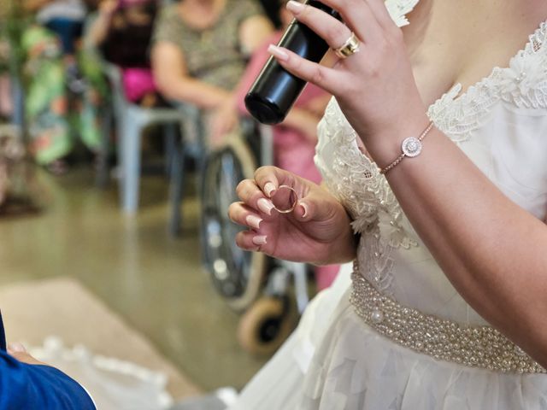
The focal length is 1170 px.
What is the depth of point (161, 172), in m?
5.921
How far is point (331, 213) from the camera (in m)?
2.199
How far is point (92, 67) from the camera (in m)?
5.768
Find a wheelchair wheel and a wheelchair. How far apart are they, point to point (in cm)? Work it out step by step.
Wheelchair wheel: at (223, 231), depth ~ 417.4 cm
Wheelchair: at (240, 266), depth ~ 402.2 cm
Difference across the image ~ 13.1 cm
Depth difference = 417.4 - 402.2 = 15.2 cm
Straight-line distance = sqrt(difference across the image**2 + depth difference**2) = sqrt(13.1**2 + 15.2**2) = 20.1 cm
